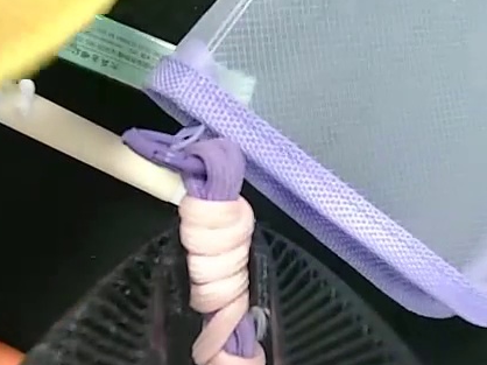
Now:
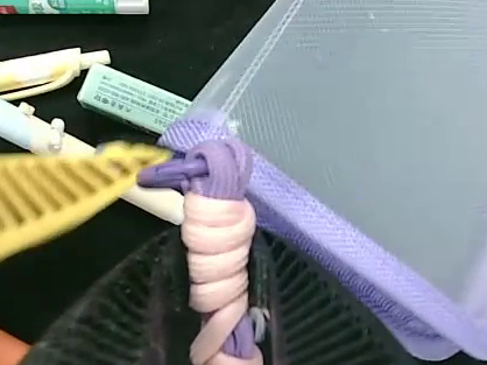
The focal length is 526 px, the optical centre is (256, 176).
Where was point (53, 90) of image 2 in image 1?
hidden
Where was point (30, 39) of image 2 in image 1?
out of view
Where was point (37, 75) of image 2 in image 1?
hidden
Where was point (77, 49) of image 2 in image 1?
out of view
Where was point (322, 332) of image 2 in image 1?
on the gripper
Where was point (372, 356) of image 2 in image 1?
on the gripper
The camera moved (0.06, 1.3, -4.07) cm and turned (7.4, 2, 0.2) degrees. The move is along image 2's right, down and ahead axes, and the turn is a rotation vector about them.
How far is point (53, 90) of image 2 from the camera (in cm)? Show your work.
Same point in image 1: hidden, so can't triangulate
Depth ≈ 21.0 cm
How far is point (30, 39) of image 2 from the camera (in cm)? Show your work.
Same point in image 1: out of view, so can't triangulate
Depth ≈ 21.0 cm
